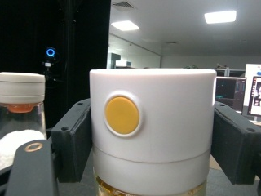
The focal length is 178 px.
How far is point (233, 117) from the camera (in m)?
0.077
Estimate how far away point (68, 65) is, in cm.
140.8
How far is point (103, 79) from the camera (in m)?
0.070
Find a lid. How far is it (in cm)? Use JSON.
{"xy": [151, 122], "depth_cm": 6.5}
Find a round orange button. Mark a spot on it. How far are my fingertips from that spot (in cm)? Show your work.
Where the fingertips would meet: at (145, 108), depth ≈ 11.2 cm
Round orange button: at (121, 114), depth ≈ 6.6 cm
Forward = object depth - fingertip depth = 6.6 - 11.2 = -4.6 cm
Right of the fingertips ≈ -1.3 cm
Down from the fingertips ≈ 0.0 cm
Straight-line distance = √(forward² + right² + down²) = √((-4.6)² + (-1.3)² + 0.0²) = 4.8 cm
